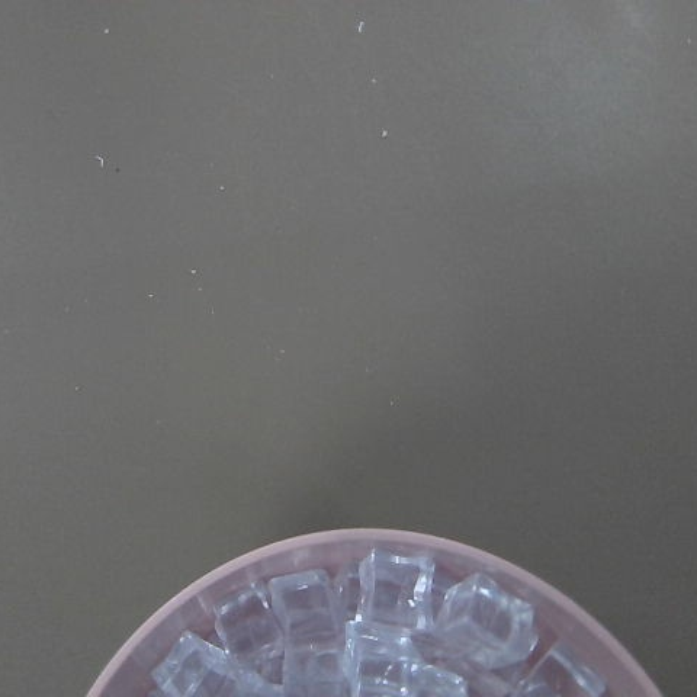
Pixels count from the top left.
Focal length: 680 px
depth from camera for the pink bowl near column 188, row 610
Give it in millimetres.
Roughly 219 mm
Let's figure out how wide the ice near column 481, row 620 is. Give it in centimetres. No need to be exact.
Roughly 3 cm
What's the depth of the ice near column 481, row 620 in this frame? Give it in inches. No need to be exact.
Roughly 9 in
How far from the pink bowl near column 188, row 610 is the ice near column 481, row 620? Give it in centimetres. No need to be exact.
Roughly 10 cm
